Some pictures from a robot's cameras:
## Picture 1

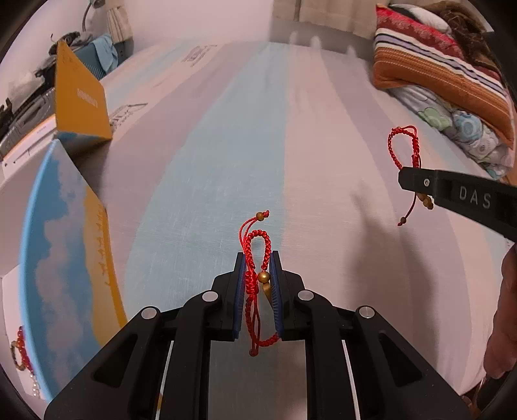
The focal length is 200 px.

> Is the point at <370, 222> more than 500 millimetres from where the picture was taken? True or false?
false
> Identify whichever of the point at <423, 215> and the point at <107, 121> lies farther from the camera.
the point at <107, 121>
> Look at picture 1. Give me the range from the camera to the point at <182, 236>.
187 millimetres
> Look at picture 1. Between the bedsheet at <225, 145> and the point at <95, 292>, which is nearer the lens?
the point at <95, 292>
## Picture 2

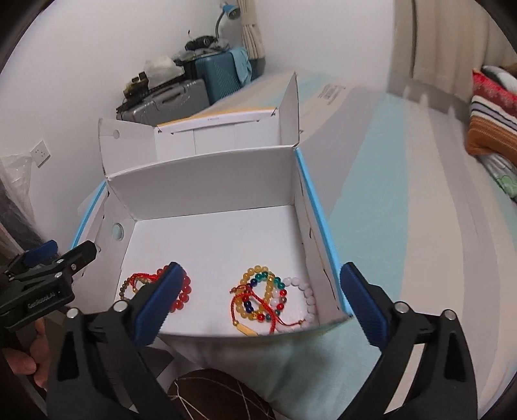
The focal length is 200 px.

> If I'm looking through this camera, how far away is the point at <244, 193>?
331 millimetres
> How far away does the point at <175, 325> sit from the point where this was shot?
226 millimetres
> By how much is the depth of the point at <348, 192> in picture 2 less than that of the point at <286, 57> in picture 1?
236 millimetres
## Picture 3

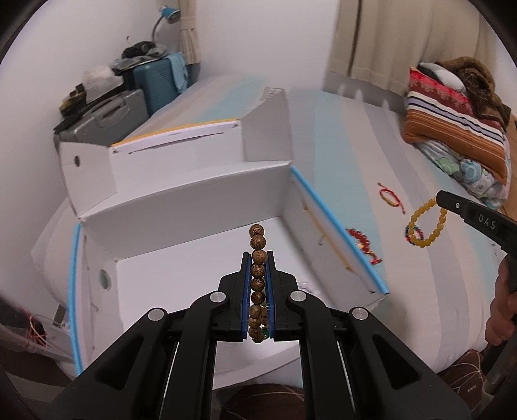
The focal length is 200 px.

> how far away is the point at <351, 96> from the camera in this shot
1021 millimetres
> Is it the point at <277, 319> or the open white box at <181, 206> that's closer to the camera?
the point at <277, 319>
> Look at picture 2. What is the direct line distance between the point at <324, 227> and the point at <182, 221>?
273 millimetres
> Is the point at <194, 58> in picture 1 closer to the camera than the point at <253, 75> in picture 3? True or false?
true
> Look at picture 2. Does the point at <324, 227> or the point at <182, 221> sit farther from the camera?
the point at <182, 221>
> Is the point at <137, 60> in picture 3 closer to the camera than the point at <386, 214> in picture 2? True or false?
false
